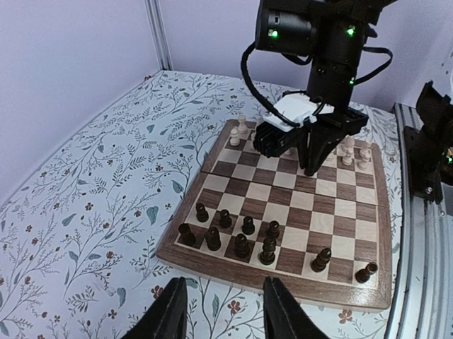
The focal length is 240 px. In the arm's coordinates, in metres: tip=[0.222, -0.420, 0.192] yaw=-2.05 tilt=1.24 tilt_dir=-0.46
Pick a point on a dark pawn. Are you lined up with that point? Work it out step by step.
Dark pawn: pixel (364, 275)
Spot straight below the gripper: (237, 331)
Error right in the picture ~ 0.141 m
Error up in the picture ~ 0.038 m
Picture right, in the arm's axes = (cos(yaw), sin(yaw)) = (cos(-2.05), sin(-2.05)) = (-0.461, -0.887)
Picture up, in the arm's axes = (-sin(yaw), cos(yaw)) = (0.887, -0.461)
Move = error right * picture right + error up * picture up = 0.141 * (-0.461, -0.887) + 0.038 * (0.887, -0.461) = (-0.031, -0.143) m
Goal = tip + move = (0.222, -0.420) + (-0.031, -0.143) = (0.191, -0.563) m
Distance to move = sqrt((-0.031)**2 + (-0.143)**2) = 0.146 m
Lined up (within 0.02 m)? 0.146 >= 0.02, so no
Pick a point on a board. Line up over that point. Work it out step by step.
Board: pixel (335, 208)
Spot straight below the gripper: (237, 331)
Error right in the picture ~ 0.136 m
Error up in the picture ~ 0.138 m
Picture right, in the arm's axes = (cos(yaw), sin(yaw)) = (cos(-2.05), sin(-2.05)) = (-0.461, -0.887)
Picture up, in the arm's axes = (-sin(yaw), cos(yaw)) = (0.887, -0.461)
Move = error right * picture right + error up * picture up = 0.136 * (-0.461, -0.887) + 0.138 * (0.887, -0.461) = (0.060, -0.184) m
Goal = tip + move = (0.222, -0.420) + (0.060, -0.184) = (0.282, -0.604) m
Distance to move = sqrt(0.060**2 + (-0.184)**2) = 0.194 m
Lined up before moving (within 0.02 m)? 0.194 >= 0.02, so no
